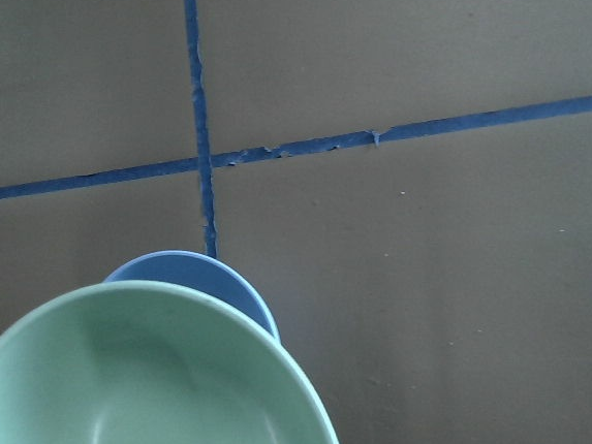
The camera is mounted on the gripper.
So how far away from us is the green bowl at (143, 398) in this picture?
Close to 19.8cm.

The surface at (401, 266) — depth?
The depth is 32.4cm.

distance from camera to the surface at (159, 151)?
Maybe 37.1cm.

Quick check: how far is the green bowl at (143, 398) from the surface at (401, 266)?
My estimate is 19.0cm.

